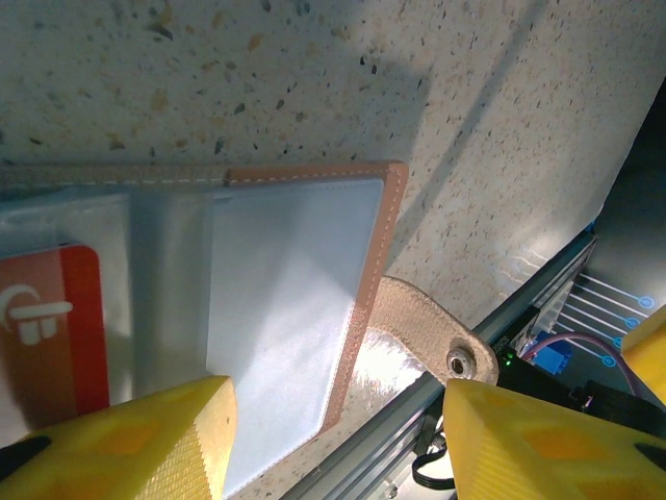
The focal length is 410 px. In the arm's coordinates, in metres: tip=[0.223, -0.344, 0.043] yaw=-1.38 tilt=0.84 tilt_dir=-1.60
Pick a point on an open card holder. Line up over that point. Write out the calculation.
Open card holder: pixel (281, 282)
Where the gripper would land: (268, 340)
Error right in the image: about 0.006 m
Error up in the image: about 0.016 m
Image right, in the arm's axes = (cos(yaw), sin(yaw)) = (cos(-1.38), sin(-1.38)) = (0.190, -0.982)
Image up, in the arm's axes = (-sin(yaw), cos(yaw)) = (0.982, 0.190)
Move = error right * image right + error up * image up = 0.006 * (0.190, -0.982) + 0.016 * (0.982, 0.190) = (0.017, -0.003) m
Goal = tip + move = (0.223, -0.344) + (0.017, -0.003) = (0.240, -0.347) m
Distance to move = sqrt(0.017^2 + (-0.003)^2) = 0.017 m
Lined up already (within 0.02 m)? 0.017 < 0.02, so yes
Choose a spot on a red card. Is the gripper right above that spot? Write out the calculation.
Red card: pixel (53, 328)
Where the gripper would land: (268, 340)
Error right in the image: about -0.039 m
Error up in the image: about 0.035 m
Image right, in the arm's axes = (cos(yaw), sin(yaw)) = (cos(-1.38), sin(-1.38)) = (0.190, -0.982)
Image up, in the arm's axes = (-sin(yaw), cos(yaw)) = (0.982, 0.190)
Move = error right * image right + error up * image up = -0.039 * (0.190, -0.982) + 0.035 * (0.982, 0.190) = (0.027, 0.045) m
Goal = tip + move = (0.223, -0.344) + (0.027, 0.045) = (0.250, -0.299) m
Distance to move = sqrt(0.027^2 + 0.045^2) = 0.052 m
Lined up (within 0.02 m)? 0.052 >= 0.02, so no
